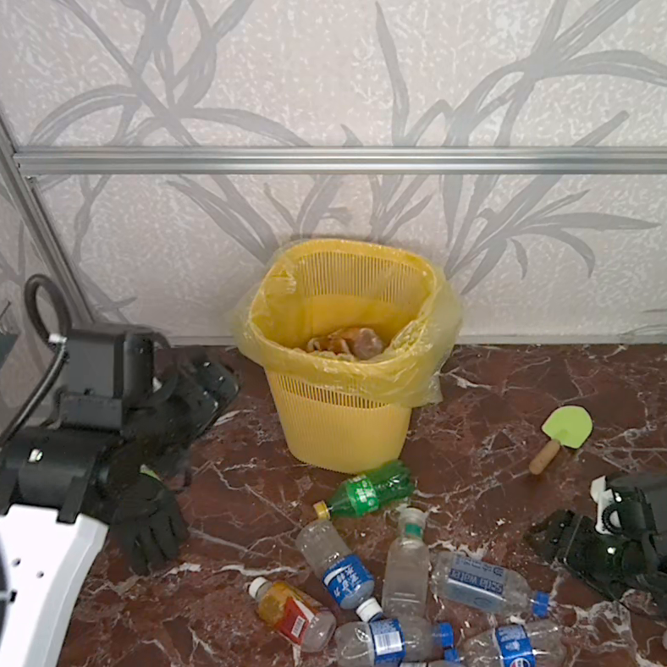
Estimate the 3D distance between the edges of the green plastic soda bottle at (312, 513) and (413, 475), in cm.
16.9
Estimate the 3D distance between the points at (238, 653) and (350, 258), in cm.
60.2
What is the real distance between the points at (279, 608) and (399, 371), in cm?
35.7
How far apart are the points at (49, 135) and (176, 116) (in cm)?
20.0
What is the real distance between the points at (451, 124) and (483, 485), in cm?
57.4
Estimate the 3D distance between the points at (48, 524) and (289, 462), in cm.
64.1
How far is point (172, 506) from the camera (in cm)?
100.0
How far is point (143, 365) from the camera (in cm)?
51.7
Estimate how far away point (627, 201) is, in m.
1.06
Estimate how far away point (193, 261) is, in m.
1.14
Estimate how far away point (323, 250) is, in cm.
97.6
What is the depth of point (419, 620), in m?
0.85
